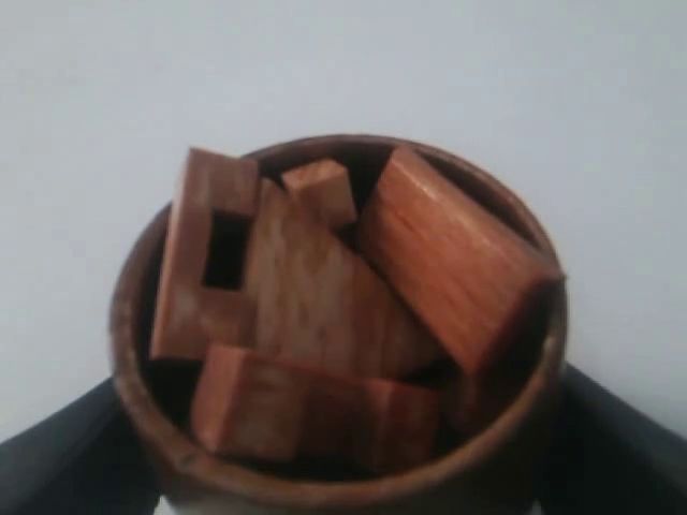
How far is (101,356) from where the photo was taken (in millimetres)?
167

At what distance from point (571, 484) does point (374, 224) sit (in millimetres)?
57

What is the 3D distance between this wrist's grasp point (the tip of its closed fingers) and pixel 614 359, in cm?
8.9

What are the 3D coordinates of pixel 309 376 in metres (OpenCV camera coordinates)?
(-0.005, 0.021, 0.079)

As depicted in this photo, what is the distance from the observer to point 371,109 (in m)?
0.245

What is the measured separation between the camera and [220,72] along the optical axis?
0.271 m

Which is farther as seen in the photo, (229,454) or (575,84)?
(575,84)

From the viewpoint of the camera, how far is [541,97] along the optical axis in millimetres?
245

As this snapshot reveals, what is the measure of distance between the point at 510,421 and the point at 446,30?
0.257 m

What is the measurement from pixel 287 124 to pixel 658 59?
7.21 inches

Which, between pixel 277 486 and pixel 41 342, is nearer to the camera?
pixel 277 486

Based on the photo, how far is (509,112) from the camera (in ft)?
0.783

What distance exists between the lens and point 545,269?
82 mm

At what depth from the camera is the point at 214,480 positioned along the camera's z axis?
0.067 meters

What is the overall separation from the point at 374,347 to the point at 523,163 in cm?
14.9

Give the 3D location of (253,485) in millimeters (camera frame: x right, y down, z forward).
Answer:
(-11, 31, 66)

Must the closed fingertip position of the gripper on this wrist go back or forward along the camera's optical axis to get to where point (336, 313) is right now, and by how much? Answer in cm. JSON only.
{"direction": "back", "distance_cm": 2.9}

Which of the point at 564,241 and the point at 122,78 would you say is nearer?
the point at 564,241

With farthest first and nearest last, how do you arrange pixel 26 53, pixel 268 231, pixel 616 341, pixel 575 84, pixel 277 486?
pixel 26 53 > pixel 575 84 > pixel 616 341 > pixel 268 231 > pixel 277 486

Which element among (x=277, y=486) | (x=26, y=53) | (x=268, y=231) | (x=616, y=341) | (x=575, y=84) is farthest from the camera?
(x=26, y=53)

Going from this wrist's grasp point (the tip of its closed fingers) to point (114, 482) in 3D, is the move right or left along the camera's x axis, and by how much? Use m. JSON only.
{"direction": "left", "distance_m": 0.038}

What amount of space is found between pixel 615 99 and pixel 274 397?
228 mm

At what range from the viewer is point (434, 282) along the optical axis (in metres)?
0.092

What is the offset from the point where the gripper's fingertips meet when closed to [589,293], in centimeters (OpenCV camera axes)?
(7.9, -1.2, 5.5)

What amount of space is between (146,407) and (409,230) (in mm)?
52

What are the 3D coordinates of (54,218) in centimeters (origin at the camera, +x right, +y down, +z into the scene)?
(-11.2, -0.6, 20.8)

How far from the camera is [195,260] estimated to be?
3.26 inches
